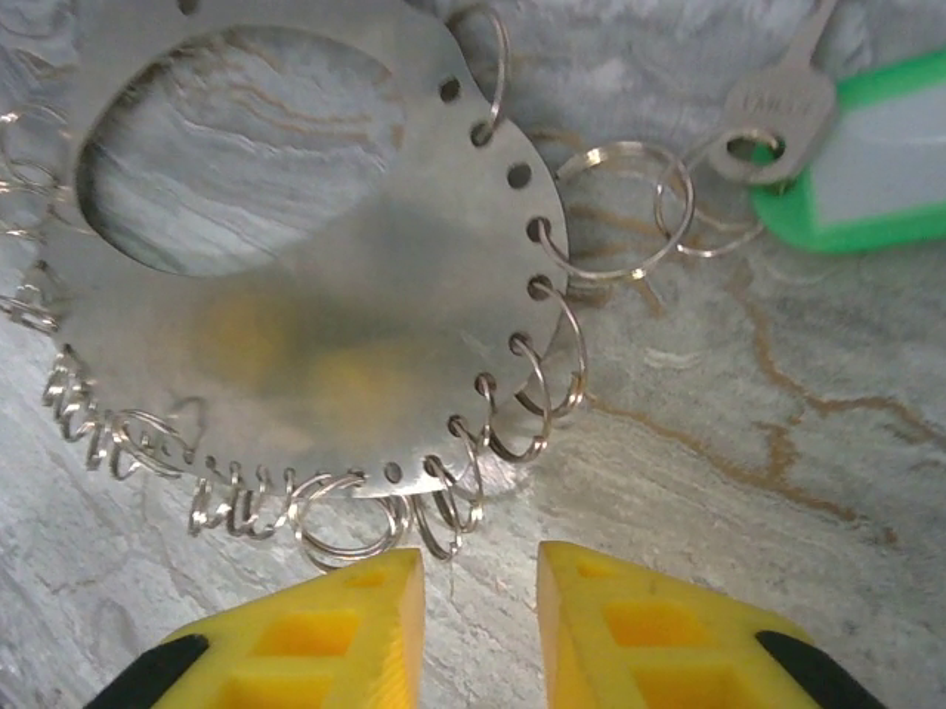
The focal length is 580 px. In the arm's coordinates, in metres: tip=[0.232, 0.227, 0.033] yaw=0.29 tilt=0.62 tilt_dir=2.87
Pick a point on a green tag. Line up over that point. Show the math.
Green tag: pixel (880, 155)
Spot straight below the gripper: (531, 531)
Error right in the image ≈ 0.052 m
Error up in the image ≈ 0.062 m
Image right, in the arm's axes = (cos(yaw), sin(yaw)) = (cos(0.29), sin(0.29)) = (0.958, 0.286)
Image up, in the arm's axes = (-sin(yaw), cos(yaw)) = (-0.286, 0.958)
Move = error right * image right + error up * image up = 0.052 * (0.958, 0.286) + 0.062 * (-0.286, 0.958) = (0.032, 0.074) m
Target = tip + move = (0.232, 0.227) + (0.032, 0.074) = (0.264, 0.301) m
Length of the move = sqrt(0.032^2 + 0.074^2) = 0.081 m
Lined up before moving (within 0.02 m)? 0.081 >= 0.02, so no
